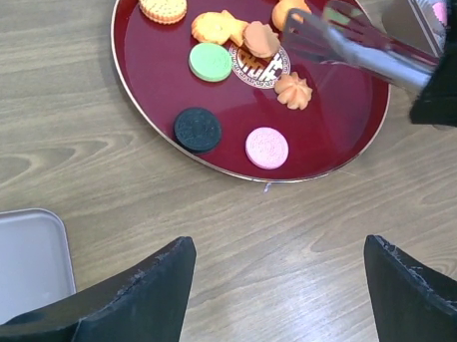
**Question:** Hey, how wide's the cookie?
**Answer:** 0.044 m

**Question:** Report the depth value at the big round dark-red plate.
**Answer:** 0.429 m

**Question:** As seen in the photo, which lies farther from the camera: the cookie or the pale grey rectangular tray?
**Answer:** the cookie

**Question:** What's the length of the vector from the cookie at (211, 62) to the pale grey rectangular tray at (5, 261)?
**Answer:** 0.255 m

